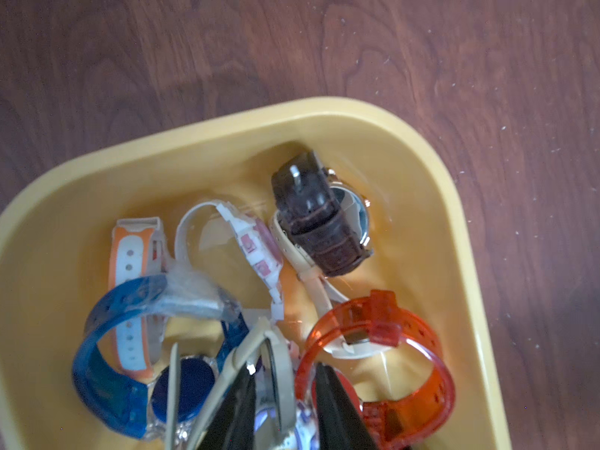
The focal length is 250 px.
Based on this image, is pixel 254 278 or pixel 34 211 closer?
pixel 34 211

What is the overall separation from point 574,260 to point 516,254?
0.043 m

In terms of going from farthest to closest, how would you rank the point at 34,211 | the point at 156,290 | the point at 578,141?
the point at 578,141, the point at 156,290, the point at 34,211

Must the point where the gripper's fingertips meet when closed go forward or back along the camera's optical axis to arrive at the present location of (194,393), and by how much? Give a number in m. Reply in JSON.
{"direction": "forward", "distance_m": 0.025}

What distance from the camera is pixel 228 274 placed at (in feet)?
0.473

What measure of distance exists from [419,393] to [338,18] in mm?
197

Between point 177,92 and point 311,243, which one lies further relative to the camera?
point 177,92

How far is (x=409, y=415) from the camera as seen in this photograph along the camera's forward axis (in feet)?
0.412

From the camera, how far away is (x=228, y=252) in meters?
0.143

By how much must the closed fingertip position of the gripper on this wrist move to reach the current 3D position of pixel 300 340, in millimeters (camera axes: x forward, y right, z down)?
(55, 4, 13)

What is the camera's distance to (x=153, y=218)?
0.369ft

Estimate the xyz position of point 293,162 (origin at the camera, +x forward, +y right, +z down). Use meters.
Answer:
(0.094, -0.003, -0.022)

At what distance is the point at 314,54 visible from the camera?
14.9 cm

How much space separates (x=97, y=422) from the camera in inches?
4.03

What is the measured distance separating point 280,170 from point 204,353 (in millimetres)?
109

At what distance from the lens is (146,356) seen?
107mm

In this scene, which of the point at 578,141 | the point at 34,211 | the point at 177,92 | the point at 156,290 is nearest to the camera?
the point at 34,211

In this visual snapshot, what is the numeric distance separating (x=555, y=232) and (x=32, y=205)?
27.1 centimetres

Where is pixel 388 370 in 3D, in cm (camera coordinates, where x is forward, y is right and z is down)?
(15.6, 5.4, 8.4)

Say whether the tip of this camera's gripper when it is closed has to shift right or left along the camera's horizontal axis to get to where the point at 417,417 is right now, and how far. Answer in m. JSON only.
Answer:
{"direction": "right", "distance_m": 0.060}

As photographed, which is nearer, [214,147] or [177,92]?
[214,147]

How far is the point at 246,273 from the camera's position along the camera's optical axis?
145mm

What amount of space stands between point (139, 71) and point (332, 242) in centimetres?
13.8

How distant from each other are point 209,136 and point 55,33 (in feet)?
0.429

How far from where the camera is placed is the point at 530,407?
0.584ft

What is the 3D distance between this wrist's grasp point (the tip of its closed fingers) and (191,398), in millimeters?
59

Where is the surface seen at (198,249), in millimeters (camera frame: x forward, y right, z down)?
(141, -58, 13)
